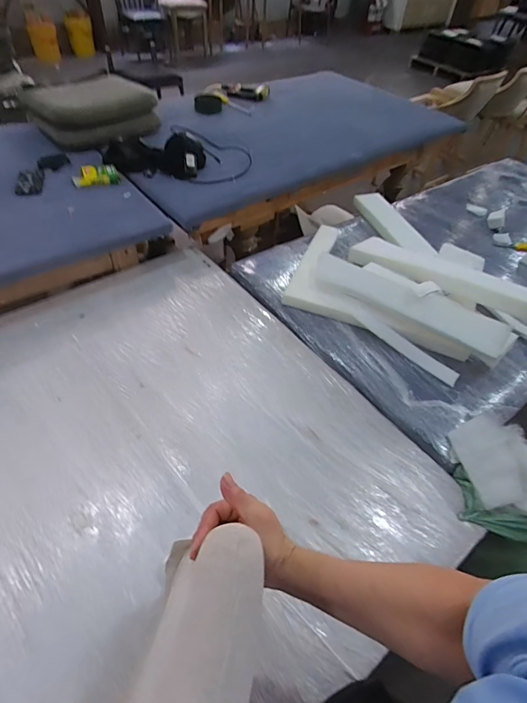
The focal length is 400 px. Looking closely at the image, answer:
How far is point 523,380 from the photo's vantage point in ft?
3.54

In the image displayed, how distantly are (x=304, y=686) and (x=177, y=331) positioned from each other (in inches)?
32.67

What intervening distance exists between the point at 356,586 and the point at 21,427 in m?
0.79

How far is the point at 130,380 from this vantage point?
39.44 inches

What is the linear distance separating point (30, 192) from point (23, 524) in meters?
1.07

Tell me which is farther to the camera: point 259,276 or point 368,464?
point 259,276

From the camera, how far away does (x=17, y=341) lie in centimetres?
106.9

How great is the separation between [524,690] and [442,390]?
34.89 inches

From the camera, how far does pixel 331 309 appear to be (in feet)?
3.85

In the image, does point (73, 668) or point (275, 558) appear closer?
point (275, 558)

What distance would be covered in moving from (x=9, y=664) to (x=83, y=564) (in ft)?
0.54

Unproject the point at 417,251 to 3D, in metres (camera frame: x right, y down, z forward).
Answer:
(0.566, -0.367, 1.451)

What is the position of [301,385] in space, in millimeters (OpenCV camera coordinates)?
(98, 86, 1016)

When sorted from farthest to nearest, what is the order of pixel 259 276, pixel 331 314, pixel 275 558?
pixel 259 276, pixel 331 314, pixel 275 558

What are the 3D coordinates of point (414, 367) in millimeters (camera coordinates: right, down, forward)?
(411, 43, 1075)

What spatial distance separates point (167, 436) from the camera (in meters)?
0.91

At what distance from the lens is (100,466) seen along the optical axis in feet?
2.79

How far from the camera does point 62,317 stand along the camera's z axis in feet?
3.75

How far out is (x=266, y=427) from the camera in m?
0.93

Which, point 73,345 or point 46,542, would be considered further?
point 73,345

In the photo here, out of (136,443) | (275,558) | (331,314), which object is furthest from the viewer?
(331,314)

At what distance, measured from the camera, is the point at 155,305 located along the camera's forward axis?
3.951 feet
